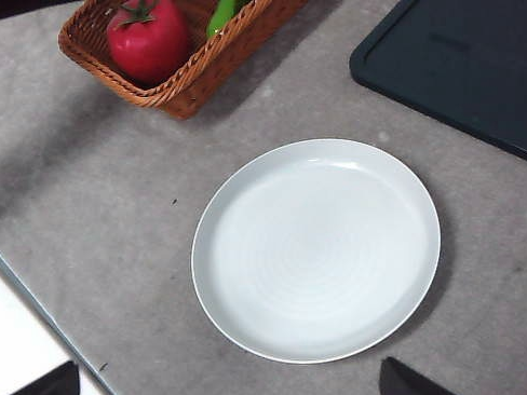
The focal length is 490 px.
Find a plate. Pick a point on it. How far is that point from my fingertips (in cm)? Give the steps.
Where the fingertips would meet: at (233, 374), depth ≈ 12.3 cm
Plate: at (315, 243), depth ≈ 37.8 cm
Ahead = object depth - fingertip depth = 37.8 - 12.3 = 25.5 cm
Right of the fingertips ≈ 6.6 cm
Down from the fingertips ≈ -4.1 cm
Total distance = √(ahead² + right² + down²) = √(25.5² + 6.6² + (-4.1)²) = 26.7 cm
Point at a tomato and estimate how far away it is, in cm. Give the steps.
Location: (148, 35)
Opposite edges: (108, 42), (190, 42)
Size in pixels = 190 - 108 = 82 px
True size ≈ 7.7 cm
Depth = focal length × true size / size in pixels = 490 × 7.7 / 82 = 46.0 cm
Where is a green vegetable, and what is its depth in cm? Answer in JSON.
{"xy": [217, 18], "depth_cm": 46.5}
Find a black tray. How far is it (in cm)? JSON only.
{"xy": [478, 65], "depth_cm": 39.4}
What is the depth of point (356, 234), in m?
0.37
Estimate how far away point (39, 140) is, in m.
0.55
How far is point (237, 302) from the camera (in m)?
0.38
